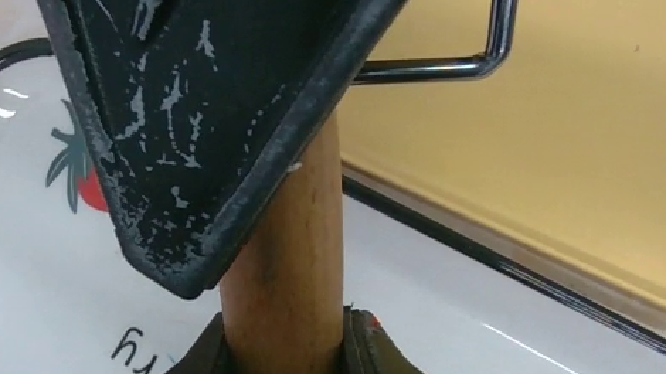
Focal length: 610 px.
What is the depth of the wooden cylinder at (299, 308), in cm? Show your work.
Actual size ≈ 2.2 cm
Edges: (223, 308), (342, 308)
Size in the image = 342 − 223 = 119 px
Depth = focal length × actual size / size in the image = 610 × 2.2 / 119 = 11.3 cm
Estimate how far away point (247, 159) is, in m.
0.077
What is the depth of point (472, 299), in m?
0.236
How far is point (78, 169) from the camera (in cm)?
27.7
